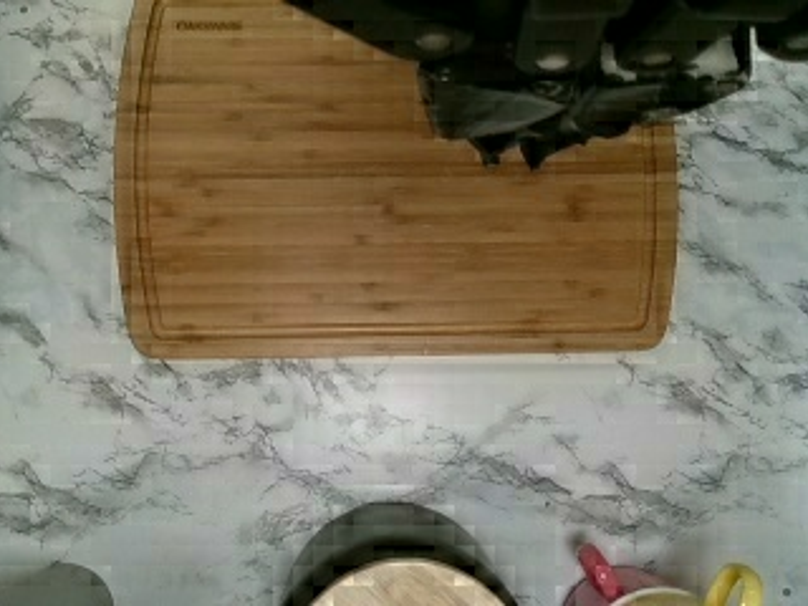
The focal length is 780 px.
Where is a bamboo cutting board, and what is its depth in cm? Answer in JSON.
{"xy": [397, 238], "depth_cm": 58.2}
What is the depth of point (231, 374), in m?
0.588
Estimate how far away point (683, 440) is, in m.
0.591
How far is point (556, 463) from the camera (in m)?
0.588
